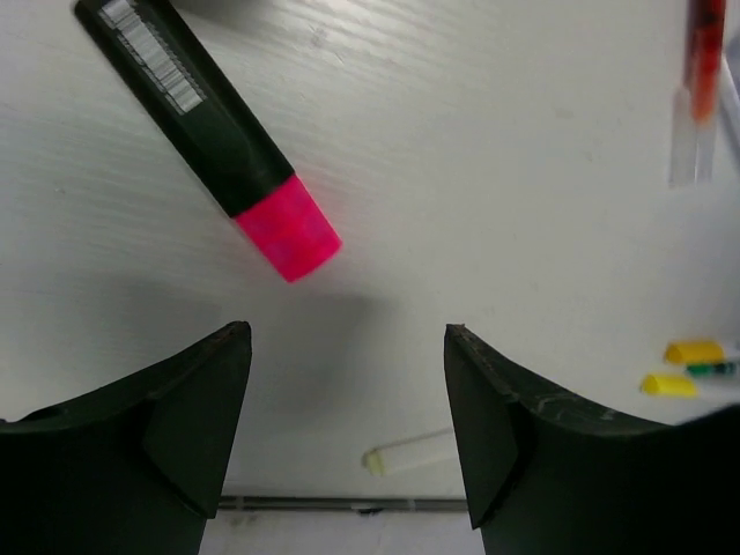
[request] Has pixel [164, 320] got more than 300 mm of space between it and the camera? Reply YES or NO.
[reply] NO.
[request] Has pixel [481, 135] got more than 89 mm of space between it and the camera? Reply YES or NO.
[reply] YES.
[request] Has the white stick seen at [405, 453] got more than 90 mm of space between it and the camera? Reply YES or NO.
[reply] YES.
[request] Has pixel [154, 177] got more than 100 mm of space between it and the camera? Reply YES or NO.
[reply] YES.
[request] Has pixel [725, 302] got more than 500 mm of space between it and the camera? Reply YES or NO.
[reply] NO.
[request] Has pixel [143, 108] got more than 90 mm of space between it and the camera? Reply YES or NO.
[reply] YES.
